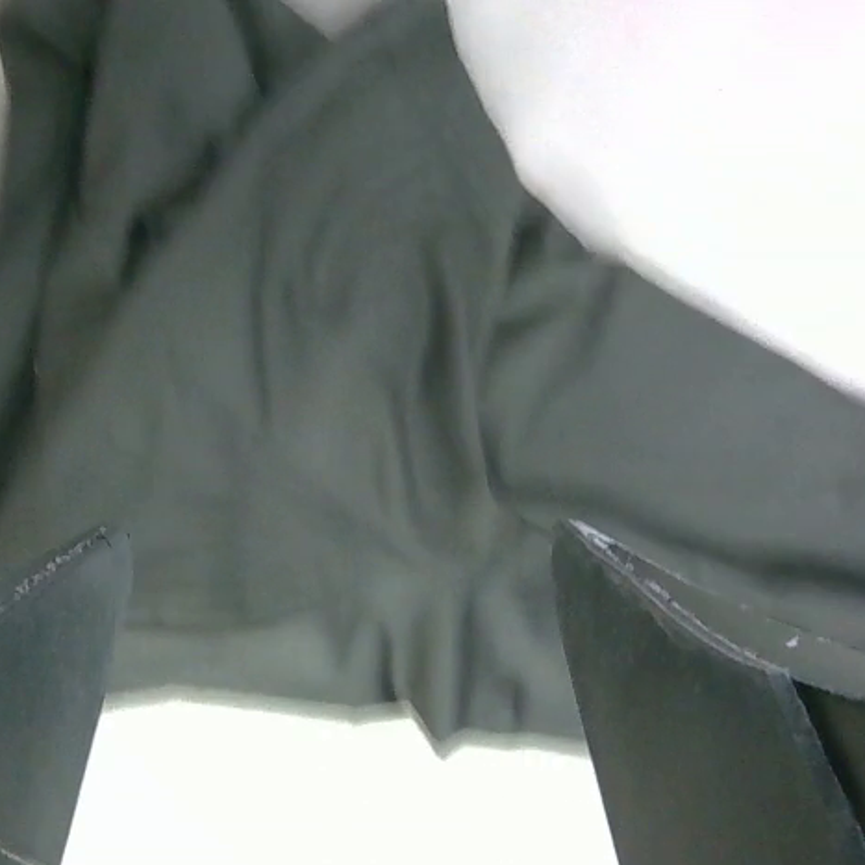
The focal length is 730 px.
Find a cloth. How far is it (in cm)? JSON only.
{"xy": [282, 338], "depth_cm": 24.7}
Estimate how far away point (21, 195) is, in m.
0.210
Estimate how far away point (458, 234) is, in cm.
24.7
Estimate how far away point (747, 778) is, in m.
0.076
